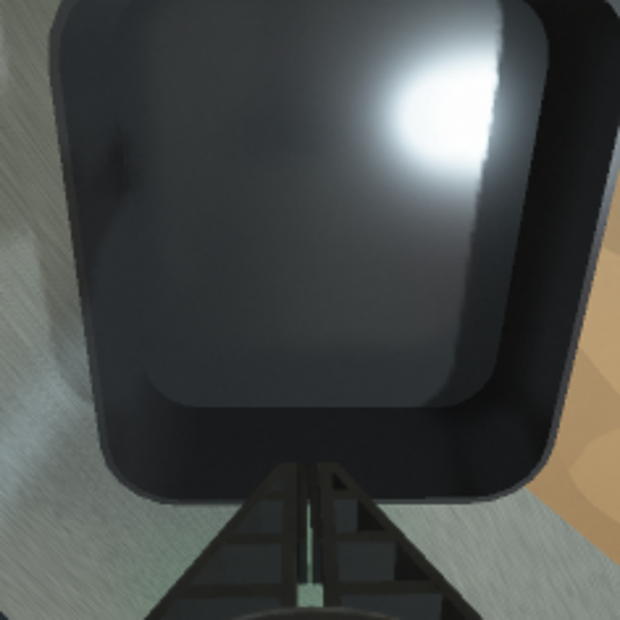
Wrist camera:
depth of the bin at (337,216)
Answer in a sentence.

The camera sees the bin at (337,216) at a depth of 31.3 centimeters.

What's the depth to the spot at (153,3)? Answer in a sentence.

The image puts the spot at (153,3) at a depth of 26.3 centimeters.

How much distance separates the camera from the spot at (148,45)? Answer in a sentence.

The spot at (148,45) is at a depth of 27.1 centimeters.

